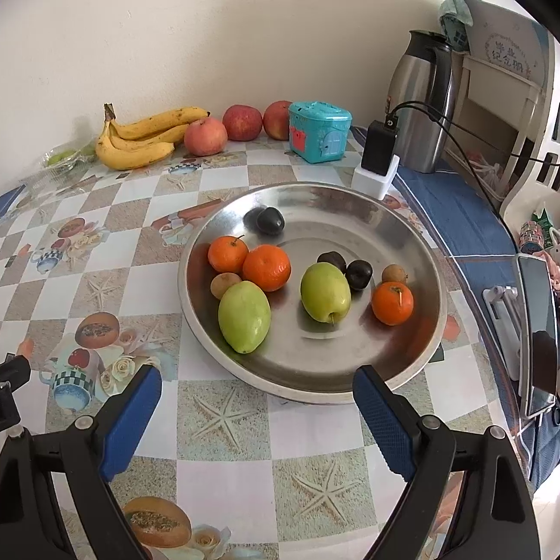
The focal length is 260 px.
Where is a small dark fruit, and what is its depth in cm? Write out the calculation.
Pixel: (358, 275)
Edges: (355, 290), (362, 259)
Apparent size = sqrt((362 - 355)^2 + (290 - 259)^2) = 32 px
Real size: about 2.8 cm
Distance from the camera = focal length * real size / apparent size = 260 * 2.8 / 32 = 22.8 cm
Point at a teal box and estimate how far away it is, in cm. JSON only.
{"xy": [319, 127], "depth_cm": 30.9}
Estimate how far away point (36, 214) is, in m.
0.344
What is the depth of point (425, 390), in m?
0.172
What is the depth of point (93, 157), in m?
0.428
